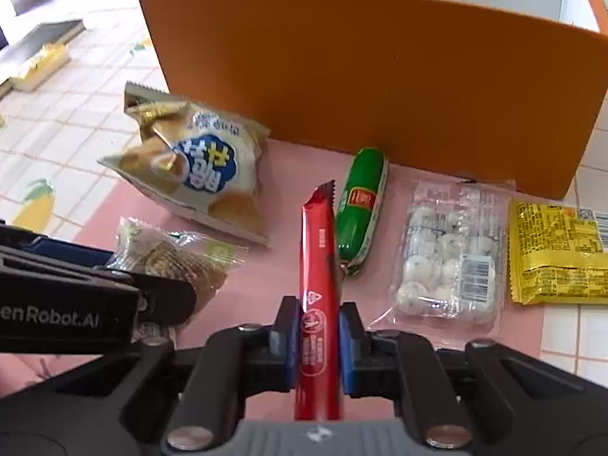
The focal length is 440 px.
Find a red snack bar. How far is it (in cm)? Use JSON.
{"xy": [319, 282], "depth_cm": 13.6}
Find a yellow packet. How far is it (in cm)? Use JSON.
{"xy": [576, 258], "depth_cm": 20.8}
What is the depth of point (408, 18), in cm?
20.1
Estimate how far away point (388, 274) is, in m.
0.230
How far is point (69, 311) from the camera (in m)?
0.096
